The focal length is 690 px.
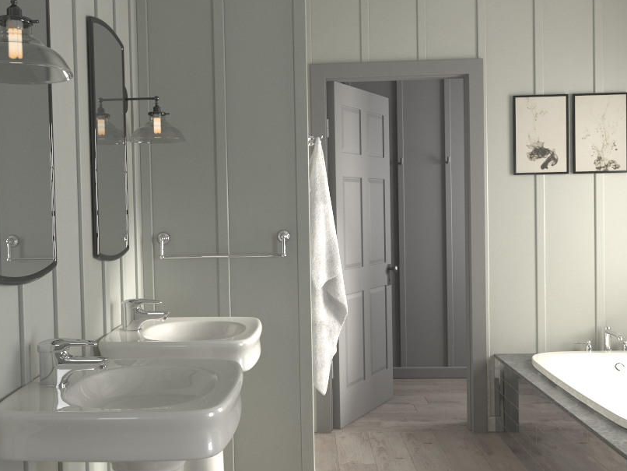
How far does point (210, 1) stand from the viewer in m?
3.05

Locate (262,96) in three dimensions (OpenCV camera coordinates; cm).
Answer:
(-23, -62, 307)

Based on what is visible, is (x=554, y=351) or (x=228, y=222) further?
(x=554, y=351)

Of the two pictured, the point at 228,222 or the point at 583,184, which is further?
the point at 583,184

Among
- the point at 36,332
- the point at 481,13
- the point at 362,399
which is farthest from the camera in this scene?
the point at 362,399

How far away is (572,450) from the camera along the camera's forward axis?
2.97 metres

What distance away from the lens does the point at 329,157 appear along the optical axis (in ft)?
13.6

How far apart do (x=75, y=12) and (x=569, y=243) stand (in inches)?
122

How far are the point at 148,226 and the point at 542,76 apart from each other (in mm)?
2473

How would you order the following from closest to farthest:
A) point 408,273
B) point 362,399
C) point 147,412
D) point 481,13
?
point 147,412, point 481,13, point 362,399, point 408,273

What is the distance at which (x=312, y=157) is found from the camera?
3256mm

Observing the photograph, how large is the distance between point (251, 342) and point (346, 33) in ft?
7.73

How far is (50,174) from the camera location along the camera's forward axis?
1.92 metres

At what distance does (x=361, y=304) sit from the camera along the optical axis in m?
4.46

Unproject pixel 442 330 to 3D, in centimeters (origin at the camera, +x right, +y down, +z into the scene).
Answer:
(100, 74, 546)

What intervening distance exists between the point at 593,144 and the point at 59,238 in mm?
3221

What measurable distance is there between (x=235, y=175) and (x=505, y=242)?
1839 mm

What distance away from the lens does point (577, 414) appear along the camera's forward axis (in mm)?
2950

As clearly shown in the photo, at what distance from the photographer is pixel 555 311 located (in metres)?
4.15

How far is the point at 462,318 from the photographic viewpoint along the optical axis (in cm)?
546

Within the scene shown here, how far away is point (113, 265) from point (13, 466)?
3.38 feet

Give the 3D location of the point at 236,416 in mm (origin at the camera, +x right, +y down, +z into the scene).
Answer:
(-195, 458, 1732)

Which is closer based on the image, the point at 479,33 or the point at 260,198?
the point at 260,198
